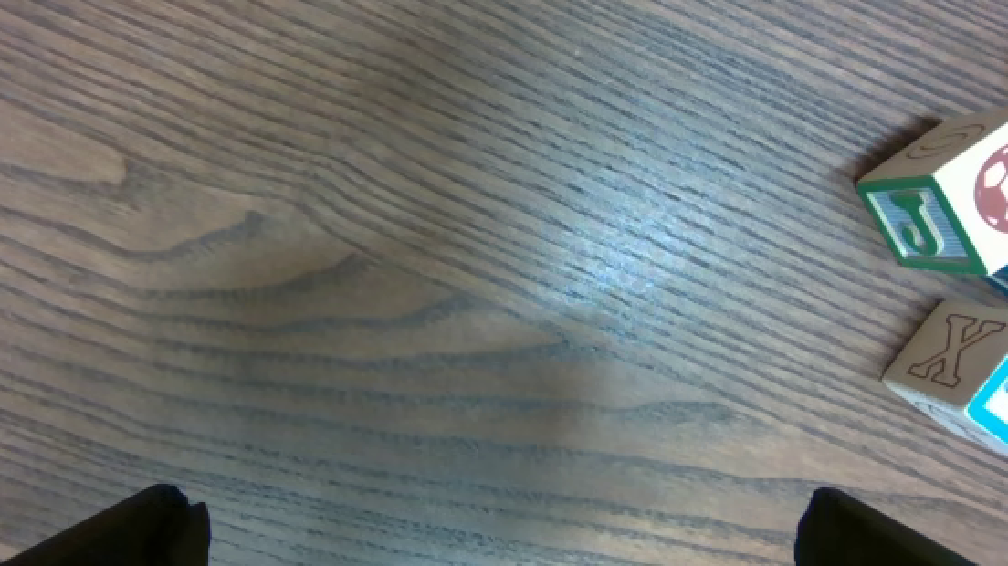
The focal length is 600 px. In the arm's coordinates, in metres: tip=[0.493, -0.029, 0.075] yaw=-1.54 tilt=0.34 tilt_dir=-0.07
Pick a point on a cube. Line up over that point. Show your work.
Cube: pixel (963, 198)
Where the gripper would land: (468, 396)
Error right in the image ≈ 0.115 m
Error up in the image ≈ 0.055 m
Image right, in the arm's axes = (cos(yaw), sin(yaw)) = (cos(-1.54), sin(-1.54)) = (0.031, -1.000)
Image up, in the arm's axes = (-sin(yaw), cos(yaw)) = (1.000, 0.031)
Move = error right × image right + error up × image up = 0.115 × (0.031, -1.000) + 0.055 × (1.000, 0.031) = (0.059, -0.113) m
New position = tip + move = (0.493, -0.029) + (0.059, -0.113) = (0.552, -0.142) m
Distance to move = √(0.059² + (-0.113)²) = 0.127 m
Already lined up (within 0.02 m)? 0.127 ≥ 0.02, so no
